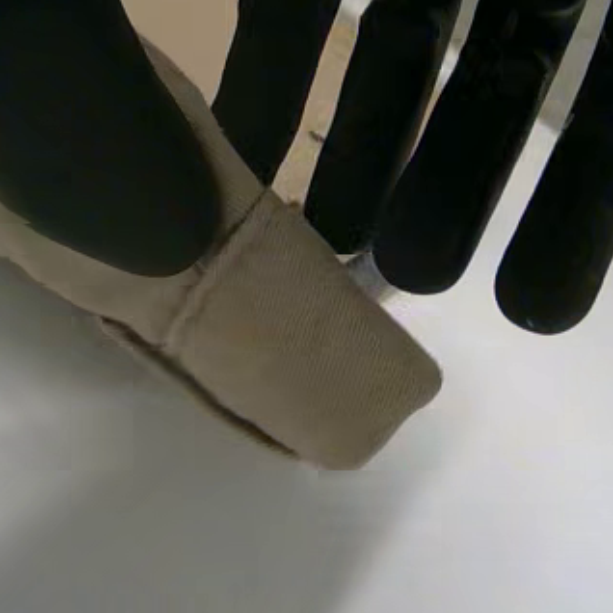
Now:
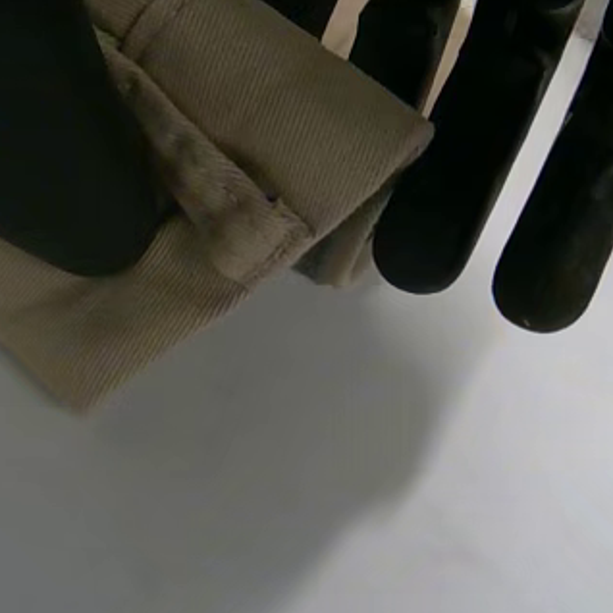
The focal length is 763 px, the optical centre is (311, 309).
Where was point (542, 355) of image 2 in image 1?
[454, 550]
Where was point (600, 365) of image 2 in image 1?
[516, 548]
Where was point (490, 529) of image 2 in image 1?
out of view
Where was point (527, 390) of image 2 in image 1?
[433, 591]
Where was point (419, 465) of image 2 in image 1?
out of view
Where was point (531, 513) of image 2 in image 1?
out of view
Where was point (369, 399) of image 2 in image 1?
out of view
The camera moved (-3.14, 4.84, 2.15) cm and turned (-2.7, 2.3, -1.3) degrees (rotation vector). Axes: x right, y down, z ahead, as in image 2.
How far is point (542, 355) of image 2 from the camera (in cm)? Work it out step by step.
Match in image 1: (454, 550)
Lens distortion: small
Corrected for the turn = (454, 550) rotated by (2.7, -2.3, 1.3) degrees = (416, 512)
Shift in y = 512 - 355 = 157 px
Pixels from centre = 512 - 309 = 203 px
Depth = (focal length * move down - pixels from centre * move ahead) / shift = (763 * 4.84 - 203 * 2.15) / 157 = (3692.92 - 436.45) / 157 = 3256.47 / 157 = 20.7 cm
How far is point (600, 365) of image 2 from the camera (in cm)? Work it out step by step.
Match in image 1: (516, 548)
Lens distortion: small
Corrected for the turn = (516, 548) rotated by (2.7, -2.3, 1.3) degrees = (476, 511)
Shift in y = 511 - 365 = 146 px
Pixels from centre = 511 - 309 = 202 px
Depth = (focal length * move down - pixels from centre * move ahead) / shift = (763 * 4.84 - 202 * 2.15) / 146 = (3692.92 - 434.3) / 146 = 3258.62 / 146 = 22.3 cm
